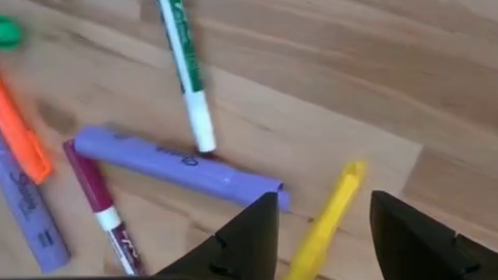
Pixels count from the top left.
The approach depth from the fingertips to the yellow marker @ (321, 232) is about 40 mm.
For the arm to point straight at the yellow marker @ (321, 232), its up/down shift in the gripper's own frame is 39 mm down.
